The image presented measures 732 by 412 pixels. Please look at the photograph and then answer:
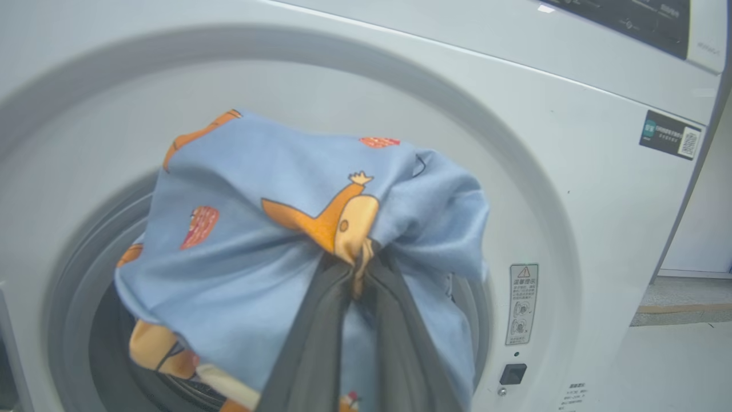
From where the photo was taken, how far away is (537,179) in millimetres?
191

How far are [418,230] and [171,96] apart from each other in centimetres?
15.1

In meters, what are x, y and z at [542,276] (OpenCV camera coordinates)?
(0.148, 0.065, 0.229)

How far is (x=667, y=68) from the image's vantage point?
0.600 ft

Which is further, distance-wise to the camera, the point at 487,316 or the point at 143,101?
the point at 487,316

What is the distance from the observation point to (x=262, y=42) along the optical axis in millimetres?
141

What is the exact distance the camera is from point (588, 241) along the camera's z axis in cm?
20.8

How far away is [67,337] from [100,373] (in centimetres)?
4.0

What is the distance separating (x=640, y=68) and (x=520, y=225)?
13.2 cm

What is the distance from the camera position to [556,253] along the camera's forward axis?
0.715 feet

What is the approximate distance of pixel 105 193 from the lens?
0.527 ft

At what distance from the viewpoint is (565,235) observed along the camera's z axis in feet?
0.677

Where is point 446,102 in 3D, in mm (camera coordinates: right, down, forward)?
(50, -57, 168)

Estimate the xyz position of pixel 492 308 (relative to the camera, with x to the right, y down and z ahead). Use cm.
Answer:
(10.8, 9.2, 23.2)

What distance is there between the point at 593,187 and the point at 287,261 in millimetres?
217

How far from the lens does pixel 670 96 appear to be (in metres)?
0.186

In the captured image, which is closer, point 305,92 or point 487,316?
point 305,92

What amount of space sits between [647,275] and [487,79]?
0.777ft

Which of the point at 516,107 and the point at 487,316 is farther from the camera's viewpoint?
the point at 487,316

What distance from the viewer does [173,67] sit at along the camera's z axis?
14.5 centimetres
